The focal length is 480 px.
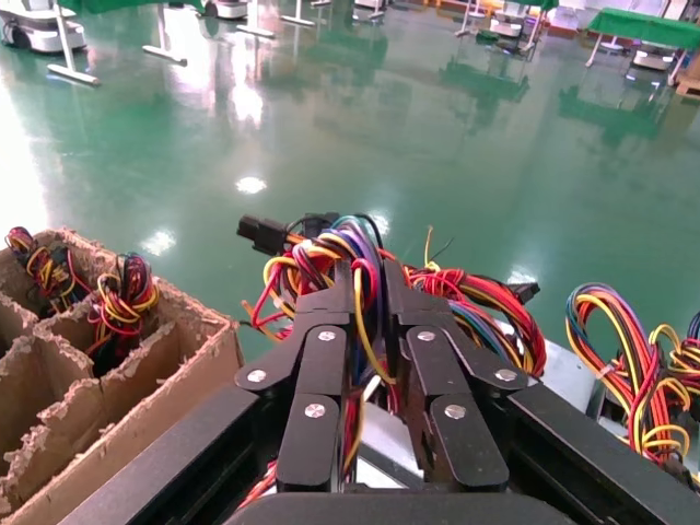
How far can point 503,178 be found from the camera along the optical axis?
2987 millimetres

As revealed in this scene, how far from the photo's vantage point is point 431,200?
2.649m

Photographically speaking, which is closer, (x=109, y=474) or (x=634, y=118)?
(x=109, y=474)

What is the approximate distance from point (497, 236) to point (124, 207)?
1826 mm

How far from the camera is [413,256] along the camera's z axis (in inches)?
87.93

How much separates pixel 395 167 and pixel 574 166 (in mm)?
1296

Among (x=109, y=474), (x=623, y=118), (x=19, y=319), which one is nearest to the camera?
(x=109, y=474)

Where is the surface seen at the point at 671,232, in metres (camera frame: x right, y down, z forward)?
(1.819, -0.170, 2.736)

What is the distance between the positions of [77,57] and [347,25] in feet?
9.868

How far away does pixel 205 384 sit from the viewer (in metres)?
0.418

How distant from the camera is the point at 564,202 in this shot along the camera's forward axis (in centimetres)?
284.0

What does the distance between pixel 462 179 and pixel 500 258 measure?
0.742 m

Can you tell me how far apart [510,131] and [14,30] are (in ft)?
12.233

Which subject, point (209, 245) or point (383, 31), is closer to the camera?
point (209, 245)

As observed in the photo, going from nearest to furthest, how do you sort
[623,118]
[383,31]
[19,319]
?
[19,319], [623,118], [383,31]

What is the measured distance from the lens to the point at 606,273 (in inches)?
92.50

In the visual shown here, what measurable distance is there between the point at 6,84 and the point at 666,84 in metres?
6.021

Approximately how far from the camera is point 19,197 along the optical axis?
2114mm

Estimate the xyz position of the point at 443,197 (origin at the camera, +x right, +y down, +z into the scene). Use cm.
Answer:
(52.2, -36.4, 269.7)

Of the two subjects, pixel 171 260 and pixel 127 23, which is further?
pixel 127 23

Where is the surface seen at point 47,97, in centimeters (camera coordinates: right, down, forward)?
(-193.9, -105.5, 299.4)

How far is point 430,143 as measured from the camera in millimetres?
3226

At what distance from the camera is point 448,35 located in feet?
18.786
